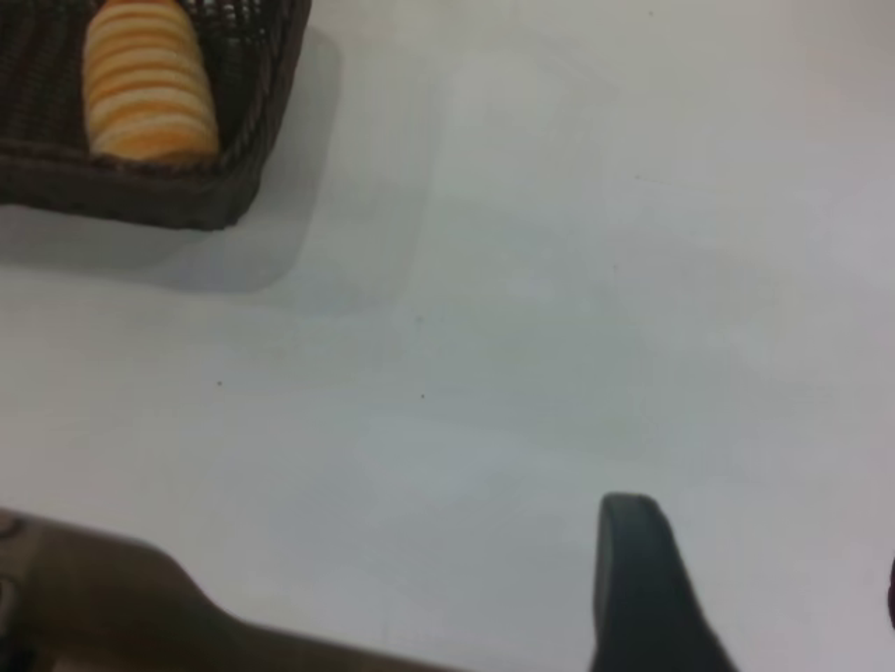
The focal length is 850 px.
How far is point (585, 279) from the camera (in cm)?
48.0
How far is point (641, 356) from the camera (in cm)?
46.1
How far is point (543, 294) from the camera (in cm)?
47.5
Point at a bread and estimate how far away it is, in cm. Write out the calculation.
Pixel: (147, 94)
Edges: (84, 86), (205, 76)
Apparent size = √((205 − 84)² + (86 − 76)²) = 121 px
Physical size ≈ 6.3 cm
Distance from the camera = focal length × physical size / apparent size = 850 × 6.3 / 121 = 44.3 cm
